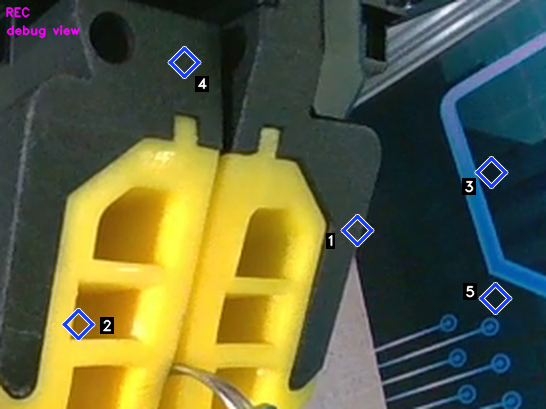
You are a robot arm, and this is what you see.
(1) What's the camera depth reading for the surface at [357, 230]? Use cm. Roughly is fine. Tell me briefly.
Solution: It's about 12 centimetres away.
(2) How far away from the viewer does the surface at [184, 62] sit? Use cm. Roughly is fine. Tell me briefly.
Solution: 10 centimetres or so.
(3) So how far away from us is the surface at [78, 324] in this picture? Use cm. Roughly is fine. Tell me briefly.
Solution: The surface at [78, 324] sits about 10 centimetres away.
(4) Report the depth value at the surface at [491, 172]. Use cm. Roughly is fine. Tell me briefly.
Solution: Estimated at 83 centimetres.
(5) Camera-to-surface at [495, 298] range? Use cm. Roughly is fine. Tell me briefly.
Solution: It's 78 centimetres away.
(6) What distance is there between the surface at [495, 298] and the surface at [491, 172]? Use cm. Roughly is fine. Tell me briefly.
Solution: The distance is about 13 centimetres.
